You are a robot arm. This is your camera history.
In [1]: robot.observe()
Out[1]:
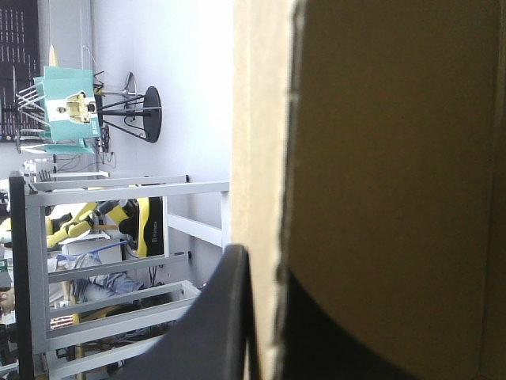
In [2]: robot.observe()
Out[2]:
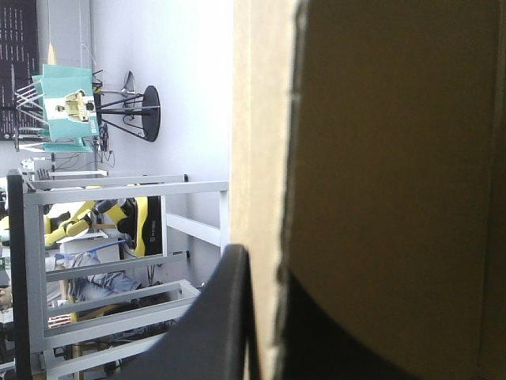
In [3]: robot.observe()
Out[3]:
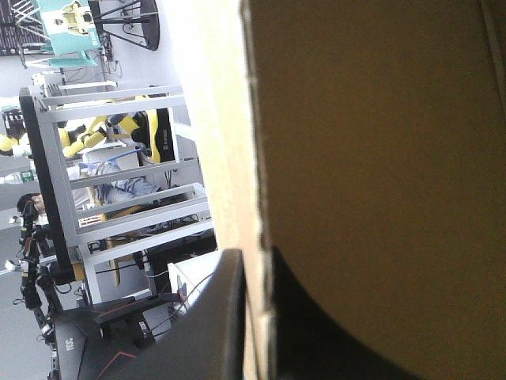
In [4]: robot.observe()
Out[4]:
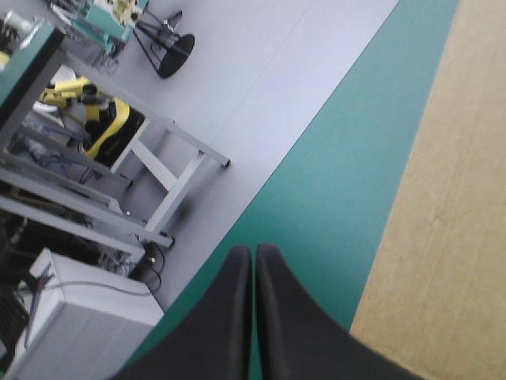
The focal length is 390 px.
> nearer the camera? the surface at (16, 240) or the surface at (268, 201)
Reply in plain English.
Pretty sure it's the surface at (268, 201).
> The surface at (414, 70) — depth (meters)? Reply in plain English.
The camera is 0.52 metres from the surface at (414, 70).
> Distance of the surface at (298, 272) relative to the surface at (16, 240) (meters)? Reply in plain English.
Around 1.82 metres, point to point.
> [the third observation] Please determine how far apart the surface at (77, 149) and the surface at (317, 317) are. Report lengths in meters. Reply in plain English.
It's about 3.31 metres.
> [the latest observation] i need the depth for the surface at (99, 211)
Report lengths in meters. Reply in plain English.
It's 1.81 metres away.
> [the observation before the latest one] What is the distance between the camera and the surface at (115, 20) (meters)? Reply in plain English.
Somewhere near 3.08 metres.
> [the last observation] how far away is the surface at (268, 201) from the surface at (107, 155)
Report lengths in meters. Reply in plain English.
It's about 2.67 metres.
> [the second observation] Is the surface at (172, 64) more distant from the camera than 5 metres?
No.
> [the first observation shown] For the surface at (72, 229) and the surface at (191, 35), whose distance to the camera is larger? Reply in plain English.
It's the surface at (72, 229).
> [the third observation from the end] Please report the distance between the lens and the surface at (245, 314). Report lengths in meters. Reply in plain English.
It's roughly 0.09 metres from the lens.
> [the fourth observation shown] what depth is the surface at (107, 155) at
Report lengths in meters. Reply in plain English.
It's 2.99 metres away.
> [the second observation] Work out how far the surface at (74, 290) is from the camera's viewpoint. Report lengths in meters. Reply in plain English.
Roughly 2.94 metres.
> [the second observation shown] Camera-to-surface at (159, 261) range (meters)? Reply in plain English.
Approximately 2.77 metres.
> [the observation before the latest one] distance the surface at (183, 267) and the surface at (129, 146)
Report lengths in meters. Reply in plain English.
roughly 2.10 metres
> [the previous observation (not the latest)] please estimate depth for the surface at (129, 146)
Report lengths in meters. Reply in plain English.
Roughly 3.54 metres.
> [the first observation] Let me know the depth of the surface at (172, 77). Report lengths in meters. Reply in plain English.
Around 2.64 metres.
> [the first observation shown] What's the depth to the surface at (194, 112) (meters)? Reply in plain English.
Its depth is about 2.43 metres.
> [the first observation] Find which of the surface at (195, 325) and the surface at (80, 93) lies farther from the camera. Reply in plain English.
That's the surface at (80, 93).
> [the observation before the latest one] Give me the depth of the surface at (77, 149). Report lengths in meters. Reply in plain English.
Depth: 3.08 metres.
